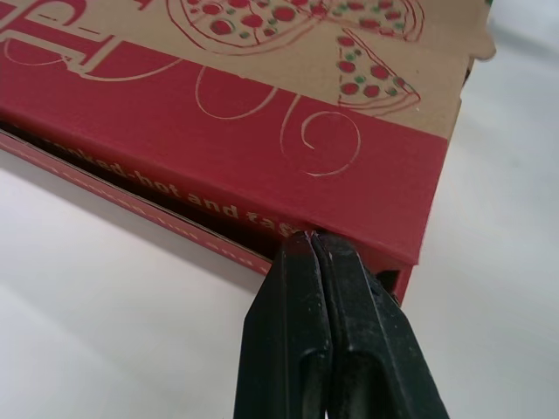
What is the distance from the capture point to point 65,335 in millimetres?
149

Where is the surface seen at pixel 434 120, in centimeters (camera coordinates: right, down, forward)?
(5.3, -3.1, 11.8)

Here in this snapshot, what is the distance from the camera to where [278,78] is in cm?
12.9

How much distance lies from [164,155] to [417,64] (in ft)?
0.332

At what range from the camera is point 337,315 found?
6.1 cm

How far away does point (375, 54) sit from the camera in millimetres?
136

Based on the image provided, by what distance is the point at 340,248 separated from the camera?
0.267ft

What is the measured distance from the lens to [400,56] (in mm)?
135

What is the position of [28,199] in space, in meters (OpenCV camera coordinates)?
(-0.127, -0.005, 0.171)

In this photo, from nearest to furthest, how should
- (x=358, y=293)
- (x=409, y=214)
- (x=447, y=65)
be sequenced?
1. (x=358, y=293)
2. (x=409, y=214)
3. (x=447, y=65)

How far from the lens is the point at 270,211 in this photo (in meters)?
0.103

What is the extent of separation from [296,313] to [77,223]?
0.149 meters

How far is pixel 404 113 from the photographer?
119 mm

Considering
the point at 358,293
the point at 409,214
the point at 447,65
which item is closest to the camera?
the point at 358,293

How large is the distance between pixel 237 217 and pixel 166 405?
88 mm

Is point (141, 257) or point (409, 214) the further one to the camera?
point (141, 257)

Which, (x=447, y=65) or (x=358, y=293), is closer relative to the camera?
(x=358, y=293)

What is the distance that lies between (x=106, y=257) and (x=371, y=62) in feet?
0.483

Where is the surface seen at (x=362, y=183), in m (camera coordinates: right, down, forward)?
(0.025, -0.008, 0.104)

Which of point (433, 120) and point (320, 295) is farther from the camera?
point (433, 120)

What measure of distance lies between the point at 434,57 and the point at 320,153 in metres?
0.069

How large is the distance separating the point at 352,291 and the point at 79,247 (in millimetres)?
149

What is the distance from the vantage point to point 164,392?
14.3 cm
